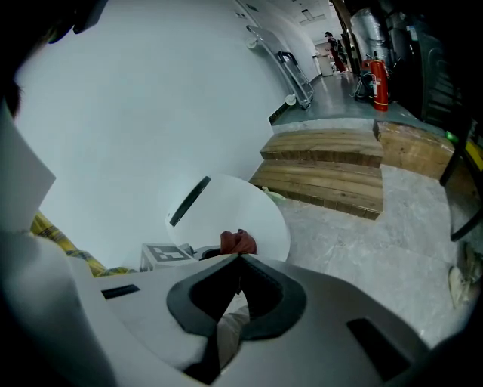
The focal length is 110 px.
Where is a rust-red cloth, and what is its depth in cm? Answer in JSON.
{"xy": [238, 242], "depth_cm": 24.1}
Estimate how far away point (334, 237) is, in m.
0.522
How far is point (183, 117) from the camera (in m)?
0.588
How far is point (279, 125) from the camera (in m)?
1.075
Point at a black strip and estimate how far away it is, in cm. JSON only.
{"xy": [197, 191], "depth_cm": 54.1}
